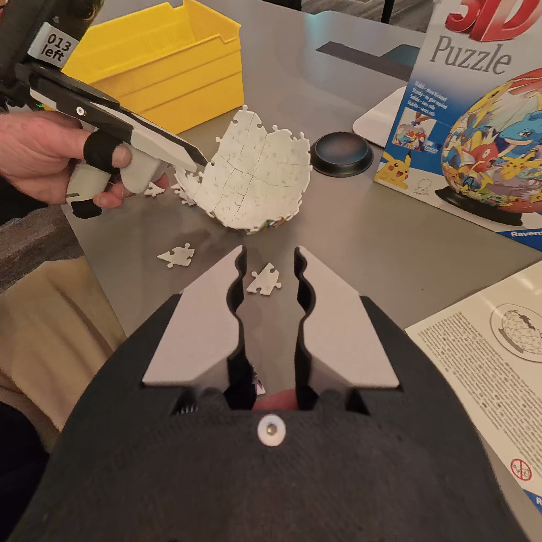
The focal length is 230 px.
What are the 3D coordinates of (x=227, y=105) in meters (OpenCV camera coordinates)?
(-0.075, -0.290, 0.406)

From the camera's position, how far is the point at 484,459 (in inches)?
1.94

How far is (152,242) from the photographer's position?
291mm

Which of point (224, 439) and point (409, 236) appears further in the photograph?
point (409, 236)

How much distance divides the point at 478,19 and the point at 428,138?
8.2 cm

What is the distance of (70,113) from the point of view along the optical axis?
18.5 cm

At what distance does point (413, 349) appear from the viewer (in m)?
0.072

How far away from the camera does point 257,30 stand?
58.1cm

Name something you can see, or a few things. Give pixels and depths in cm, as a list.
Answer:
- instruction leaflet (487,368): 19.1 cm
- yellow bin (162,70): 31.7 cm
- black stand (341,153): 31.7 cm
- puzzle box (478,130): 19.9 cm
- shell (257,174): 26.5 cm

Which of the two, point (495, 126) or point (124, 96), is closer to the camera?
point (495, 126)

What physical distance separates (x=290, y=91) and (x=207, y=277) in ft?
1.549

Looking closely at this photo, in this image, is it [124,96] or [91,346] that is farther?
[124,96]

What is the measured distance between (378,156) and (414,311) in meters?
0.228

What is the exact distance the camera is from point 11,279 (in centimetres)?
115.9

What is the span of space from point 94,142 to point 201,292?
19.5 cm

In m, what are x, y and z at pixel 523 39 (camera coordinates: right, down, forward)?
(0.167, -0.153, 0.153)

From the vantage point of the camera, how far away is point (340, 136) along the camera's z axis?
1.095 feet

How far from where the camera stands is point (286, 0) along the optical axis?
0.876 meters
